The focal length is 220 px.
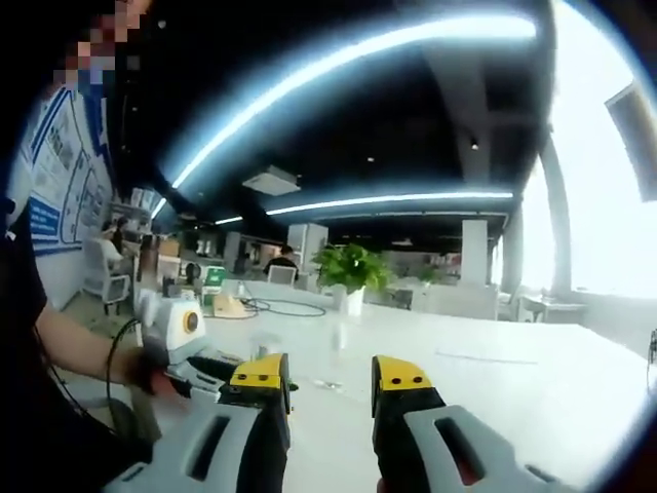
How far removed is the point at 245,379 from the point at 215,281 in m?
0.78

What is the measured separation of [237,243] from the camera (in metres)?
5.35

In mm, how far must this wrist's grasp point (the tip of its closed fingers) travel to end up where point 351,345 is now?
464

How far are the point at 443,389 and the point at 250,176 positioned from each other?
4413 millimetres

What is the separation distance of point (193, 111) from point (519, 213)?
226.94 inches

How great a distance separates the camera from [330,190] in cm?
424.6

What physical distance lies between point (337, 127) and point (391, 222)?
334.0 cm

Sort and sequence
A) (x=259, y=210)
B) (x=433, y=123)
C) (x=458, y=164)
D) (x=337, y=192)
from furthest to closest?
(x=259, y=210)
(x=337, y=192)
(x=458, y=164)
(x=433, y=123)

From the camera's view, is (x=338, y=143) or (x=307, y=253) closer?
(x=338, y=143)

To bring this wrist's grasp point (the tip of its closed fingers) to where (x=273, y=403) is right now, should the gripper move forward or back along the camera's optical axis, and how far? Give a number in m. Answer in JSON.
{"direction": "back", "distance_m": 0.067}

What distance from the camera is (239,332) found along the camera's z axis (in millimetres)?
516

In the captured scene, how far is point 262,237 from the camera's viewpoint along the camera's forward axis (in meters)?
5.51

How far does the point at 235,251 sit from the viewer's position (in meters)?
5.32

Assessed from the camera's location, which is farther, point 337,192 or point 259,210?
point 259,210

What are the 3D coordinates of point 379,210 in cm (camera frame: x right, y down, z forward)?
(97.3, -103.9, 498.2)

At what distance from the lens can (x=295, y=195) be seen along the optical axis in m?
4.57

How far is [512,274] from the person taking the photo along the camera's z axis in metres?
3.37

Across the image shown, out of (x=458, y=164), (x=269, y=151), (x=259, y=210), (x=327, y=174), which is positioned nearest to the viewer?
(x=458, y=164)

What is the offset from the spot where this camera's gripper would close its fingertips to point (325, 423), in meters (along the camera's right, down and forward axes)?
(-0.026, 0.158, 0.087)

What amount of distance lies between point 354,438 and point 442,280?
5.43m

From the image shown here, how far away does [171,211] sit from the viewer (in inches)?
195.53

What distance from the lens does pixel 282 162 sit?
11.281 feet

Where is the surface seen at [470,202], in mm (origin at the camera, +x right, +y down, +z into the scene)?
(2806, -1090, 3912)

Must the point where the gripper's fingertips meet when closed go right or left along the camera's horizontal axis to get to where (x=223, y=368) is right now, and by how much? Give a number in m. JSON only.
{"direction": "left", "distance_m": 0.135}

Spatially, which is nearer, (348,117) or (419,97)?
(419,97)

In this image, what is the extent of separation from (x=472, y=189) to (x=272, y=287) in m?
3.66

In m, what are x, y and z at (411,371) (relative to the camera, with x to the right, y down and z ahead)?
(0.032, 0.051, 0.082)
